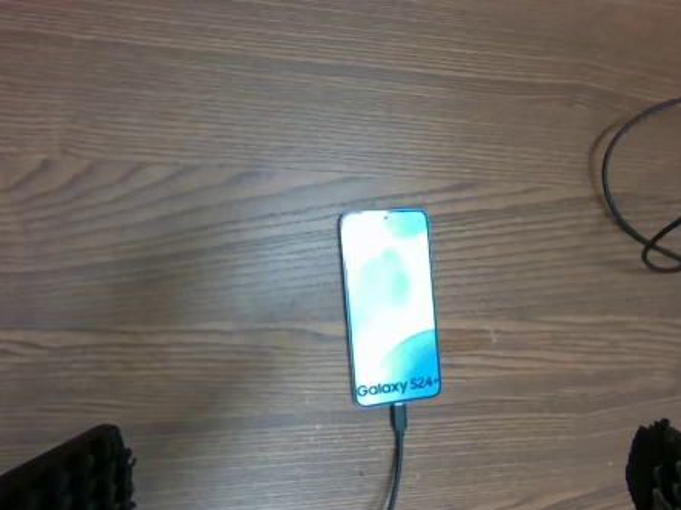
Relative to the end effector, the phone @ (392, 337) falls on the right.
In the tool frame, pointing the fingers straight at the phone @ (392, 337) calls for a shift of 2.0 cm right and 15.2 cm down.
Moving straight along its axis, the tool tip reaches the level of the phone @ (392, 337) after 27.7 cm.
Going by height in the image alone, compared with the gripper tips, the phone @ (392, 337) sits higher.
